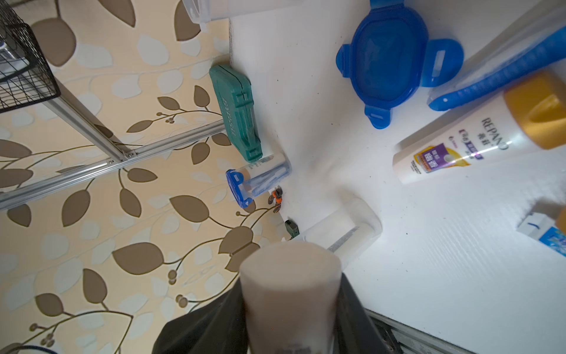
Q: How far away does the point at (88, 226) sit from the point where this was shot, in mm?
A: 644
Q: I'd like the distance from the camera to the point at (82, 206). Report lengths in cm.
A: 65.4
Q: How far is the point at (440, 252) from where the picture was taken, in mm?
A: 229
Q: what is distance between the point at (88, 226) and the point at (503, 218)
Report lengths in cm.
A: 96.6
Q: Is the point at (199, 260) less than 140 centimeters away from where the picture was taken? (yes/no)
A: Yes.
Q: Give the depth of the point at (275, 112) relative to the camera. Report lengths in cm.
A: 44.3
